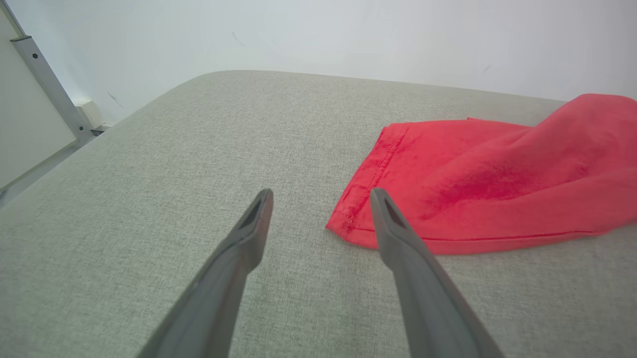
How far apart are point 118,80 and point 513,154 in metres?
0.946

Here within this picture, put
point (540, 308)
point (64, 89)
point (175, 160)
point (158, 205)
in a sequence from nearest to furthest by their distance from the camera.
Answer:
1. point (540, 308)
2. point (158, 205)
3. point (175, 160)
4. point (64, 89)

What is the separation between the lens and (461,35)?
49.0 centimetres

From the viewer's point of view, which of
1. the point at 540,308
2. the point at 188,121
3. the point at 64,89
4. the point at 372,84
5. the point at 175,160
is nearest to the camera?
the point at 540,308

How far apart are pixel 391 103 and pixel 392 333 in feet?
0.888

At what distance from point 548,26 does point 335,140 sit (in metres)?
0.564

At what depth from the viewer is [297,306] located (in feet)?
0.477

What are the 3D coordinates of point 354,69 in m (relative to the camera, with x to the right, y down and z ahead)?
(0.086, -0.285, 0.566)

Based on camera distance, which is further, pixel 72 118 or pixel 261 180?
pixel 72 118

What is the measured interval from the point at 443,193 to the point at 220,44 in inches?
24.90

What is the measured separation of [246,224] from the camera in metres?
0.088

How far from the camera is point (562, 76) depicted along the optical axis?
497mm

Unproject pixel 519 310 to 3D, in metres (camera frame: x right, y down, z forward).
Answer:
(0.124, 0.075, 0.141)

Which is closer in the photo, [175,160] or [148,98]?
[175,160]

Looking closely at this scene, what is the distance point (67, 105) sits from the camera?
670 mm

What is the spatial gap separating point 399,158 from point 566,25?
569 mm

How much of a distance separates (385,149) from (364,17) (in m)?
0.433

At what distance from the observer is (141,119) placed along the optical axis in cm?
29.5

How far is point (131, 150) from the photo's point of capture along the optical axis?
0.247 metres

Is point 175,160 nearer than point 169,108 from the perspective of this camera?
Yes

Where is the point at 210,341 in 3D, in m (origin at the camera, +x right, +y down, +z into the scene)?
(-0.026, 0.037, 0.056)

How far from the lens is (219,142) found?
9.77 inches

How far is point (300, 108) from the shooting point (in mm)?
300
